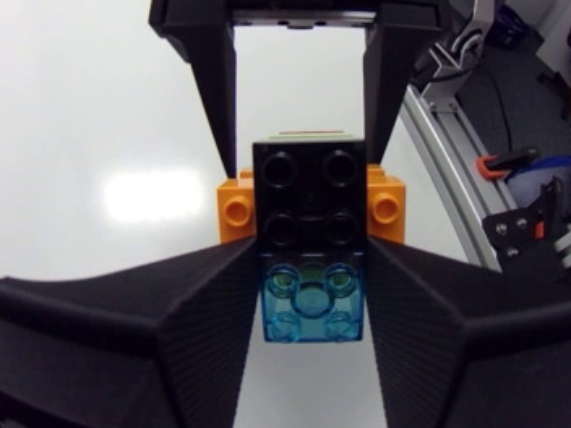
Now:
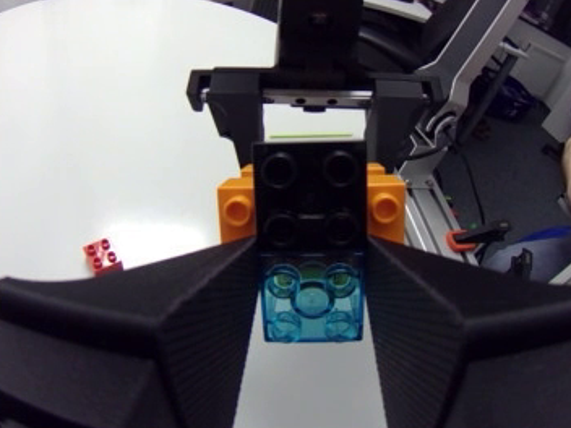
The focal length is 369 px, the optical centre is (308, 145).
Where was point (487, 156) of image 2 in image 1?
[484, 83]
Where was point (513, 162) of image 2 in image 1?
[510, 90]
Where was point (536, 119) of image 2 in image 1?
[530, 47]
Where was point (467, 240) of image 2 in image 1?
[498, 167]
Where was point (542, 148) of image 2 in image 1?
[538, 76]
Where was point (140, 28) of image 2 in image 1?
out of view
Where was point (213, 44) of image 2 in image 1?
out of view
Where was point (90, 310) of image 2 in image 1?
on the gripper
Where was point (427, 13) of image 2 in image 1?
out of view
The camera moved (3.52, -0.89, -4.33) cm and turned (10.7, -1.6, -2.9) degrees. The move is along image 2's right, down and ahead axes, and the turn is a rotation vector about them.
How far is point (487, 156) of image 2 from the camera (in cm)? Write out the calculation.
In image 1: (484, 83)
Lens distortion: too large to triangulate
Depth ≈ 215.5 cm
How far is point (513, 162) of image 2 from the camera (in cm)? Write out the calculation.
In image 1: (510, 90)
Lens distortion: too large to triangulate
Depth ≈ 221.1 cm
